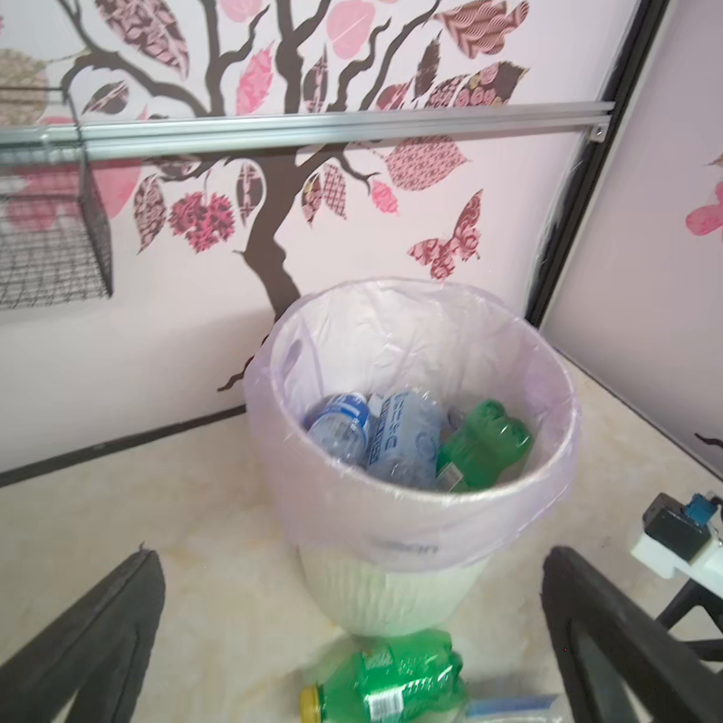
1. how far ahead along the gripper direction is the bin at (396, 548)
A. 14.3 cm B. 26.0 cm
A.
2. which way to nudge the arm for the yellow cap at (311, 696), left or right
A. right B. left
B.
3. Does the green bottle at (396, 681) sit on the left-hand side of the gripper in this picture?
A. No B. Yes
A.
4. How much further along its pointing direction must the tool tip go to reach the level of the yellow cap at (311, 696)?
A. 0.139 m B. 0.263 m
A.
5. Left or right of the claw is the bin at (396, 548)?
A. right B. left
A.
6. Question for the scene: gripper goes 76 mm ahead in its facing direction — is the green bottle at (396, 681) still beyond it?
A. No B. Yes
B.
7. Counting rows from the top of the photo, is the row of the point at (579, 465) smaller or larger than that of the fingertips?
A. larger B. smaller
B.
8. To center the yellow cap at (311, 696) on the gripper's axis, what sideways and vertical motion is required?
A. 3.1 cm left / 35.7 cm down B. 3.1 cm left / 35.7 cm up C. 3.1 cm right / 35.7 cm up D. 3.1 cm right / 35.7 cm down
A.
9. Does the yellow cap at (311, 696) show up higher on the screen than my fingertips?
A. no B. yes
A.
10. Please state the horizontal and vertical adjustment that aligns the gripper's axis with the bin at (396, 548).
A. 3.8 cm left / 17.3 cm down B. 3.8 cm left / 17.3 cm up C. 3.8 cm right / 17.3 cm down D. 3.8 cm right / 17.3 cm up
C.
